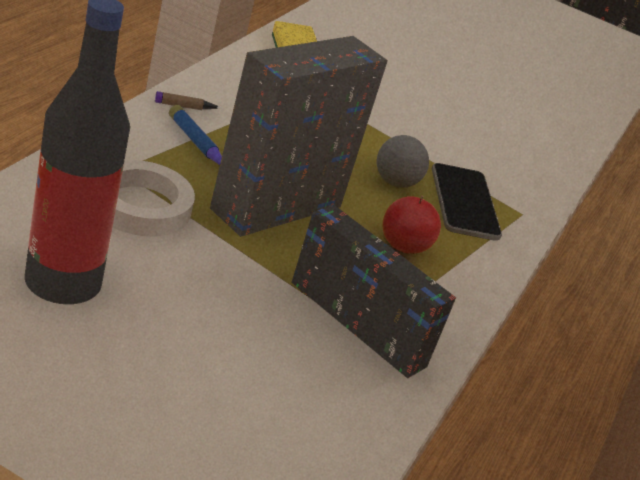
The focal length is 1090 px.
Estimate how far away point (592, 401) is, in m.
2.179
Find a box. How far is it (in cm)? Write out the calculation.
Location: (372, 290)
Opposite edges: (304, 240), (437, 342)
Apparent span = sqrt((437 - 304)^2 + (342 - 240)^2) = 168 px
Actual span: about 17.6 cm
Distance from the camera = focal length * actual span / apparent span = 1090 * 17.6 / 168 = 114.2 cm
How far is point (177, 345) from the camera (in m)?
1.056
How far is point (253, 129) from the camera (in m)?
1.164
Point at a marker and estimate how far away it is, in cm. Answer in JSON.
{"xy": [184, 101], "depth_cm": 141.8}
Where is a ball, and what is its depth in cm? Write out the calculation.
Location: (402, 161)
Opposite edges: (403, 135), (403, 187)
Apparent span = 187 - 135 = 52 px
Actual span: about 6.5 cm
Distance from the camera = focal length * actual span / apparent span = 1090 * 6.5 / 52 = 136.2 cm
